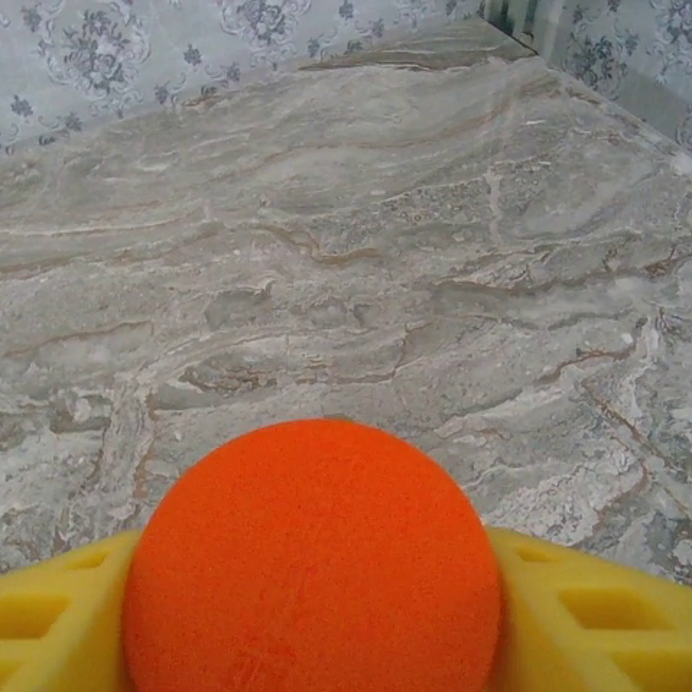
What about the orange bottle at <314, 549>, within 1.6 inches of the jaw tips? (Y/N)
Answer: Y
